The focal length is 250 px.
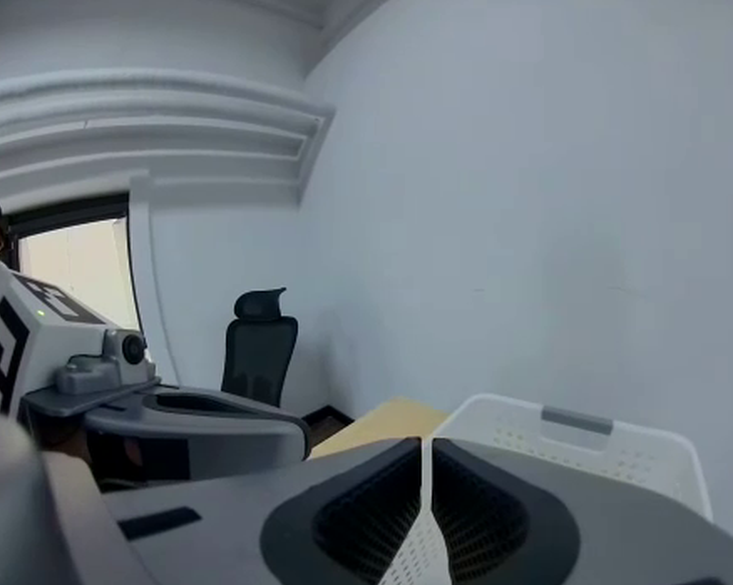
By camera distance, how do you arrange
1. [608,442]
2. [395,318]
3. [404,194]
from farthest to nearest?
[395,318] → [404,194] → [608,442]

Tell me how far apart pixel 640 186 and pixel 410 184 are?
77.1cm

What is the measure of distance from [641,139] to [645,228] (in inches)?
9.20

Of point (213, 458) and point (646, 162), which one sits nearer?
point (213, 458)

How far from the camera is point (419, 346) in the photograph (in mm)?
1044

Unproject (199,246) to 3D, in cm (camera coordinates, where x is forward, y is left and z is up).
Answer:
(139.0, 95.4, 26.6)

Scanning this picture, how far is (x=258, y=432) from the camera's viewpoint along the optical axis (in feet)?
0.376

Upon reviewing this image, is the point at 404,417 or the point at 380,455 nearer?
the point at 380,455

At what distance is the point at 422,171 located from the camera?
2.975 feet

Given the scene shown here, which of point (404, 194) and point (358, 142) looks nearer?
point (404, 194)

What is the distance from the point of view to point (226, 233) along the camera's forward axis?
1.476 meters

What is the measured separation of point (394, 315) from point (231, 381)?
0.901 meters

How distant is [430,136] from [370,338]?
0.958 m

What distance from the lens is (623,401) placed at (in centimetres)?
43.7

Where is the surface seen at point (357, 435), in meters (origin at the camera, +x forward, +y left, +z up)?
(0.551, 0.033, -0.333)

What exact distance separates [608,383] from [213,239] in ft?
6.267

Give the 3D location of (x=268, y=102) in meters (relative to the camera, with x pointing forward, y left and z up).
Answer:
(1.147, 0.533, 0.948)

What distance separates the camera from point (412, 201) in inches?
37.92

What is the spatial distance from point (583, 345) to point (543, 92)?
2.492ft

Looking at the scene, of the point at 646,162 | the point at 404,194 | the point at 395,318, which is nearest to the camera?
the point at 646,162

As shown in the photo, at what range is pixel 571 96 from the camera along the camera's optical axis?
0.461 meters

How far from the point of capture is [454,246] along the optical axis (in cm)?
84.3

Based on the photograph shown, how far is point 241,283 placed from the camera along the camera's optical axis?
1.534 m
